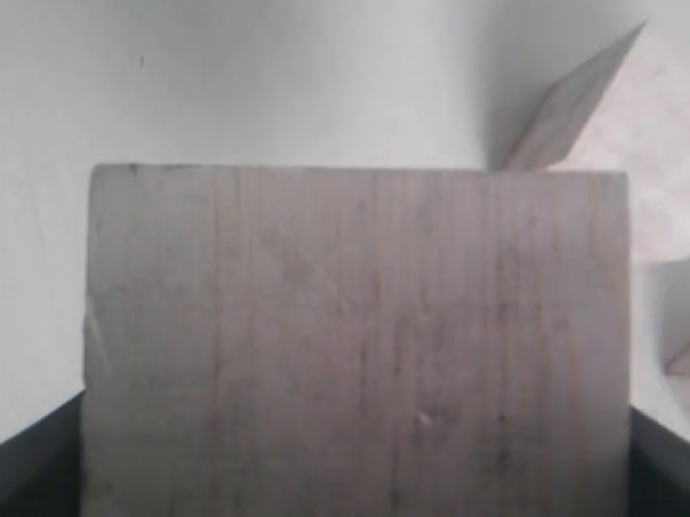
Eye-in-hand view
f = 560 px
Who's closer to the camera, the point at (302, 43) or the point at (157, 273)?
The point at (157, 273)

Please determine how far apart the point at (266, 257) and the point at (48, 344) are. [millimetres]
185 mm

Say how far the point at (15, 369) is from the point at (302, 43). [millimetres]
172 mm

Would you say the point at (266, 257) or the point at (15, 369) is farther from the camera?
The point at (15, 369)

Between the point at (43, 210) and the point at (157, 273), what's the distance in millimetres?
176 mm

